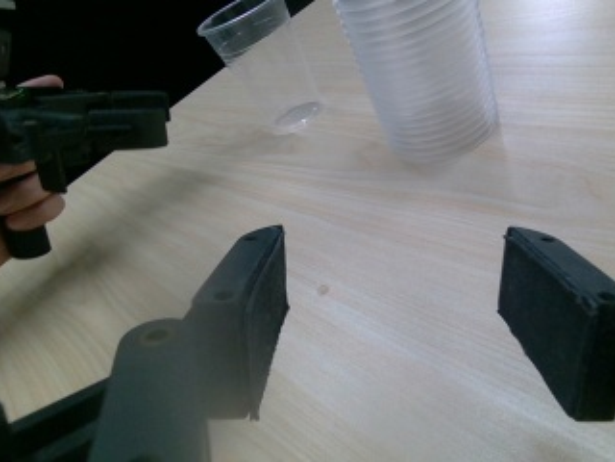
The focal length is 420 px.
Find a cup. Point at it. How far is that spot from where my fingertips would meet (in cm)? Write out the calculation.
Where the fingertips would meet: pixel (389, 255), depth ~ 11.2 cm
Cup: pixel (248, 33), depth ~ 28.5 cm
Forward = object depth - fingertip depth = 28.5 - 11.2 = 17.3 cm
Right of the fingertips ~ -8.3 cm
Down from the fingertips ~ -14.1 cm
Straight-line distance = sqrt(forward**2 + right**2 + down**2) = sqrt(17.3**2 + (-8.3)**2 + (-14.1)**2) = 23.8 cm
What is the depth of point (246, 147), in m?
0.352
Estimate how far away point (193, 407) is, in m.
0.052
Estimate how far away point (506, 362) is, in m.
0.147
